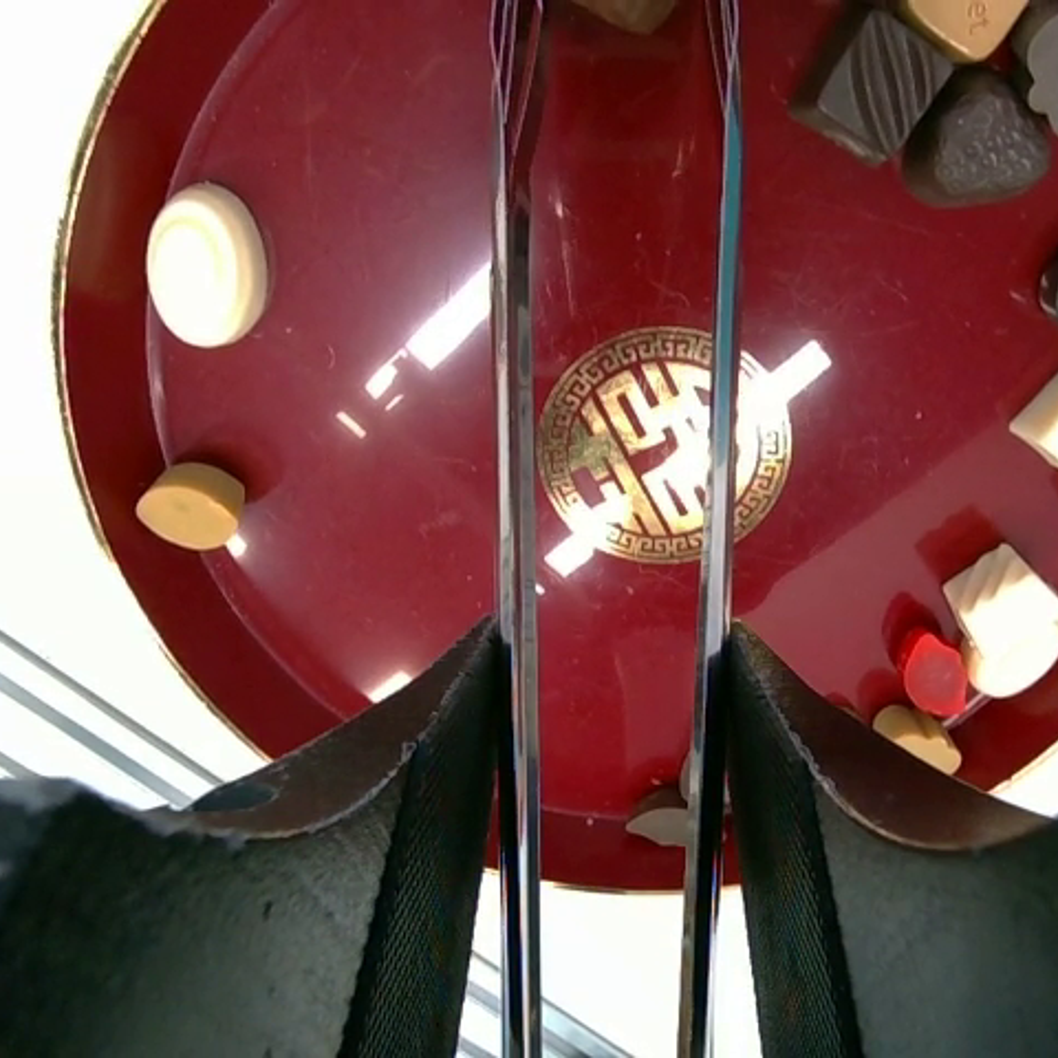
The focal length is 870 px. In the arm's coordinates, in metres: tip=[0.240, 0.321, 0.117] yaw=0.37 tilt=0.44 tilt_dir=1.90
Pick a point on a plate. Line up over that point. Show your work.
Plate: at (362, 221)
Going straight down, the gripper lands at: (611, 441)
Offset right in the picture ≈ -0.061 m
Offset up in the picture ≈ 0.058 m
Picture right, in the arm's axes = (cos(yaw), sin(yaw)) = (cos(0.37), sin(0.37)) = (0.932, 0.362)
Picture up, in the arm's axes = (-sin(yaw), cos(yaw)) = (-0.362, 0.932)
Move = offset right * picture right + offset up * picture up = -0.061 * (0.932, 0.362) + 0.058 * (-0.362, 0.932) = (-0.078, 0.032) m
New position = tip + move = (0.240, 0.321) + (-0.078, 0.032) = (0.162, 0.353) m
Length of the move = sqrt((-0.078)^2 + 0.032^2) = 0.084 m
Already lined up (within 0.02 m)? 0.084 >= 0.02, so no
